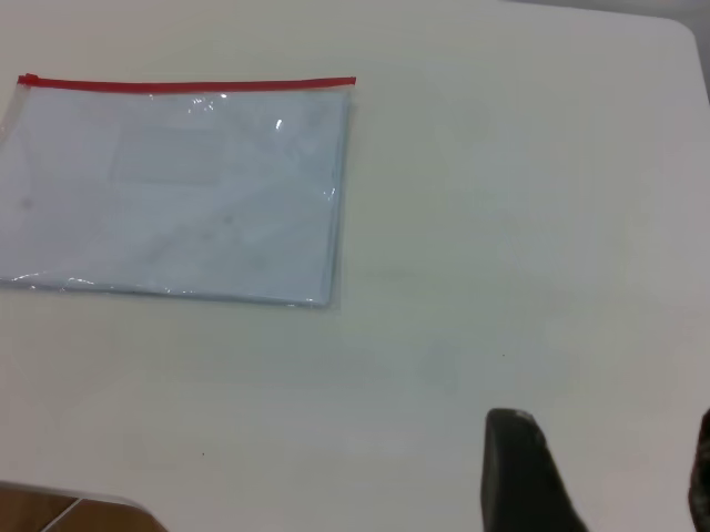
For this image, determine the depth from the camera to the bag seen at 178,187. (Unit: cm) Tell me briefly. The camera is 58.3 cm from the bag seen at 178,187.
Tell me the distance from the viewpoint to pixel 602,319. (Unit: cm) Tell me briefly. Pixel 602,319 sits about 51.4 cm away.
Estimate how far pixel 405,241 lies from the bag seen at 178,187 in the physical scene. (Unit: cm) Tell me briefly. Roughly 20.2 cm in a straight line.
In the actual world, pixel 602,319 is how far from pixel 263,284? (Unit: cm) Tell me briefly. About 26.2 cm, straight-line.
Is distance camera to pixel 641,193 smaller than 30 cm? no
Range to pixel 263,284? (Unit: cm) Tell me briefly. Roughly 53.2 cm from the viewpoint.
